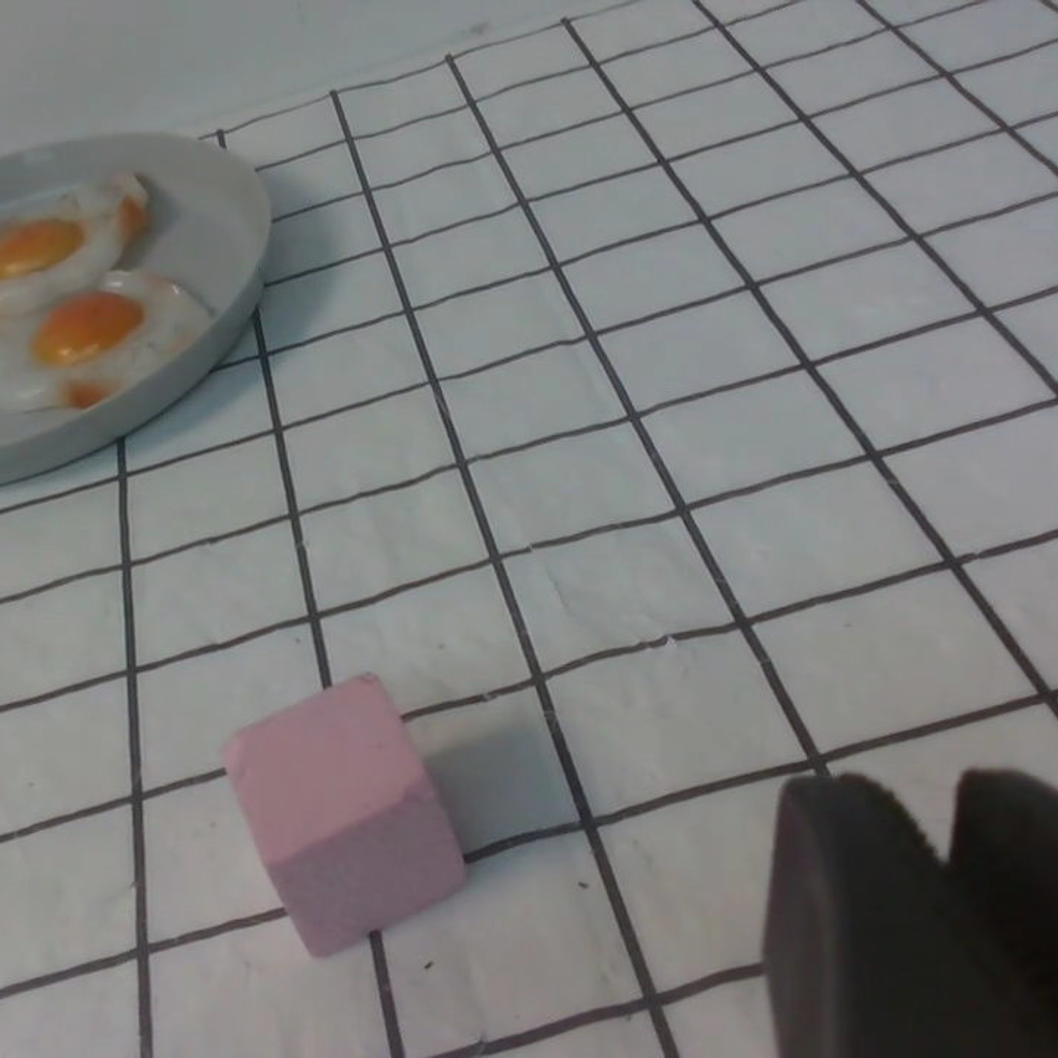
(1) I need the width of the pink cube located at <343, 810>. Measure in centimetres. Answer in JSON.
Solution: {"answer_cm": 3.4}
